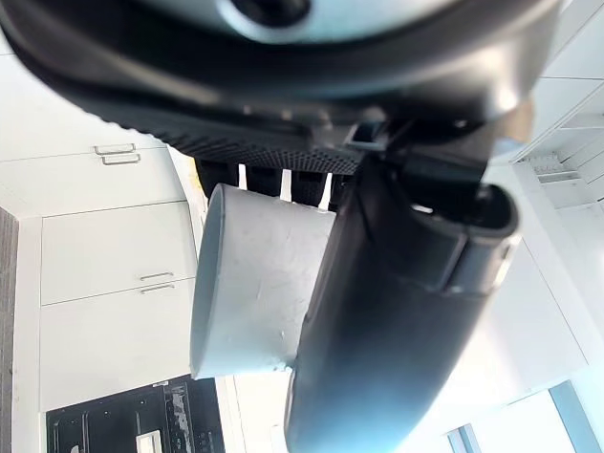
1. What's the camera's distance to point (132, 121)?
6 cm
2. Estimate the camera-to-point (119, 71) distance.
6 cm
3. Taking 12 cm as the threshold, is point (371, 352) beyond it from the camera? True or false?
false
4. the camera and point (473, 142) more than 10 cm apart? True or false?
false
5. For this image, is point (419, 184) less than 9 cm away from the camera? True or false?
true
